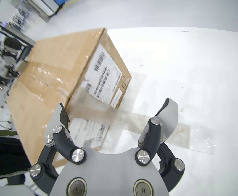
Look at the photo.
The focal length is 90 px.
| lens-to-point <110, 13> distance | 1.57 metres |
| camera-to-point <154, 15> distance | 1.07 metres |
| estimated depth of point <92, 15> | 1.90 metres |
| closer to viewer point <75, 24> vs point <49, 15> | point <75, 24> |
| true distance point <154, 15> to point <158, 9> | 0.11 metres |
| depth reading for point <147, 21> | 1.11 metres |
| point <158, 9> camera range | 1.07 metres |
